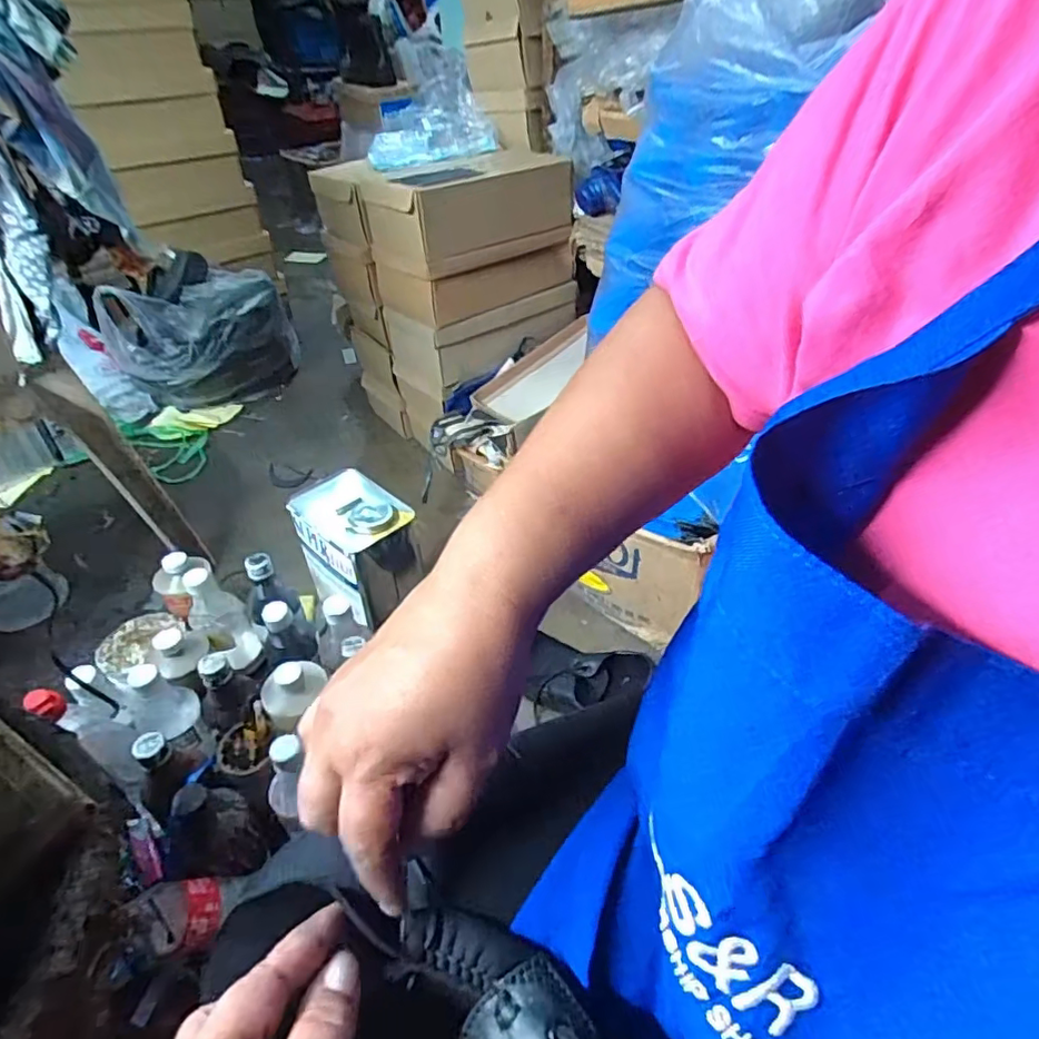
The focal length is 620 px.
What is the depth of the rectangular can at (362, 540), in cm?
84.6
